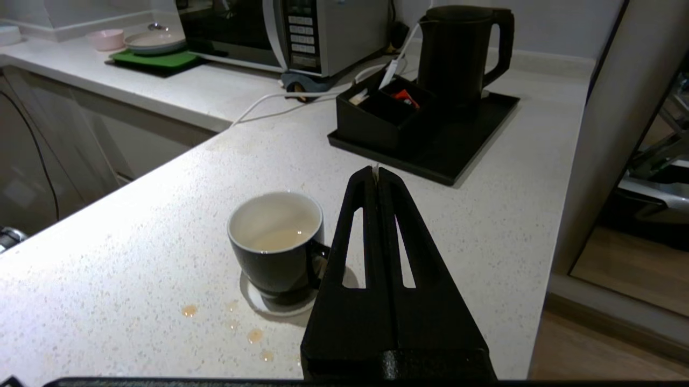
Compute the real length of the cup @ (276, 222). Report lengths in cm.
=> I'd put the cup @ (276, 222) at 11.6 cm.
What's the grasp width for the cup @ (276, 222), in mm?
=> Somewhere near 82 mm.
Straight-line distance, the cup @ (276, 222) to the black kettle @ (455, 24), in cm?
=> I'd say 47.2 cm.
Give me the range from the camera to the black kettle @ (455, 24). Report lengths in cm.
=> Maybe 59.5 cm.
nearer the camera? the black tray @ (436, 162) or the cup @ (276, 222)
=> The nearer one is the cup.
